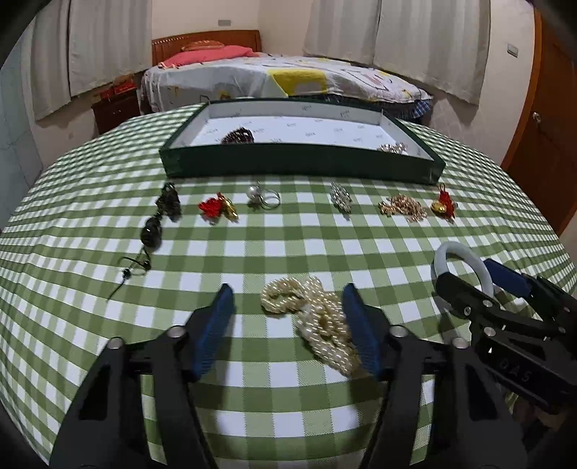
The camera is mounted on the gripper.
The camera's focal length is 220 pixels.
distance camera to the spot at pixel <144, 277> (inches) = 5.2
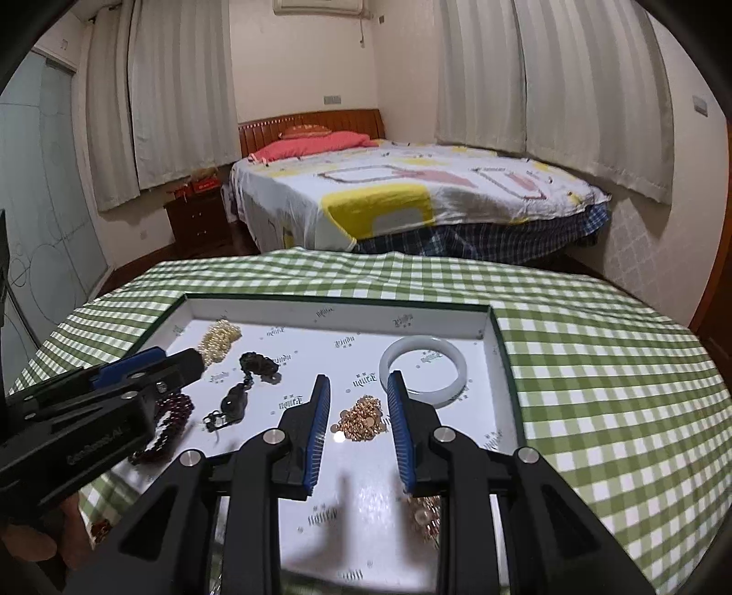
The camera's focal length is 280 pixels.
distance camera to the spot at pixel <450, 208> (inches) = 20.8
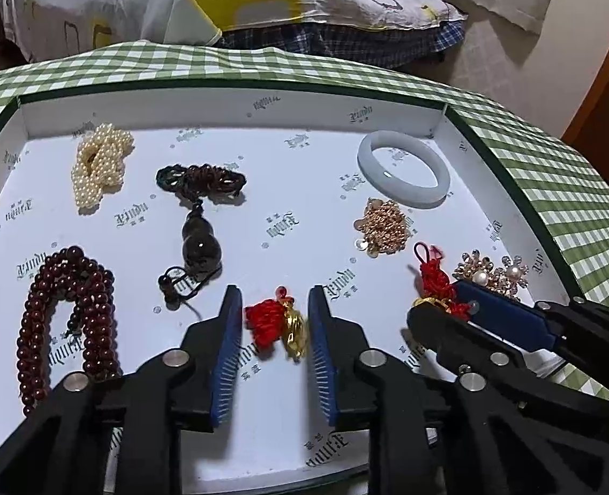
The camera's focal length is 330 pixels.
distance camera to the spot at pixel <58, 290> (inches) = 4.4
